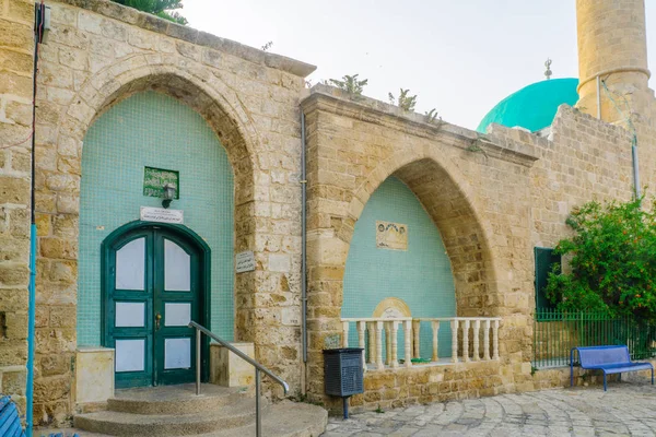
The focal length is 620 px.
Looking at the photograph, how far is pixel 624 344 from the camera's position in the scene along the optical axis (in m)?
11.0

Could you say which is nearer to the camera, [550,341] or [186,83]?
[186,83]

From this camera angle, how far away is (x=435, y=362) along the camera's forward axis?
330 inches

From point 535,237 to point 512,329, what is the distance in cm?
226

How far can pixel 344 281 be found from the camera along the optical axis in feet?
27.5

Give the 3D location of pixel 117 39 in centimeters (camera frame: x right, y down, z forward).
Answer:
(-212, -180, 626)

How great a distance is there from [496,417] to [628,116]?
28.5 feet

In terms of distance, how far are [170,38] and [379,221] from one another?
12.9ft

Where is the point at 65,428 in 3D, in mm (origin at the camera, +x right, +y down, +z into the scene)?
(-2300, 1841, 5426)

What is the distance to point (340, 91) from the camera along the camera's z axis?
7.63 metres

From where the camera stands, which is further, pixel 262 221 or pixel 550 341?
pixel 550 341

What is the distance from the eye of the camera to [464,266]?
9.70m

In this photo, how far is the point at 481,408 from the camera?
24.9 ft

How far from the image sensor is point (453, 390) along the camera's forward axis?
826cm

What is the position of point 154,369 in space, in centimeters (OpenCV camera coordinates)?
(-186, 163, 667)

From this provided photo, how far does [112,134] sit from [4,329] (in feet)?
9.30

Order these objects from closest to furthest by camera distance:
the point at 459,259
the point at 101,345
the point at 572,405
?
the point at 101,345 < the point at 572,405 < the point at 459,259

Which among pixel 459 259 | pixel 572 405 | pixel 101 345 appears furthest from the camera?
pixel 459 259

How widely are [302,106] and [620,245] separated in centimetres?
667

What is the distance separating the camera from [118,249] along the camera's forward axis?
655 centimetres

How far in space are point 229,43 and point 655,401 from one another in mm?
7280

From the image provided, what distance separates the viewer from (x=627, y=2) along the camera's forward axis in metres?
13.0

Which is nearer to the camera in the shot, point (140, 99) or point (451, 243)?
point (140, 99)
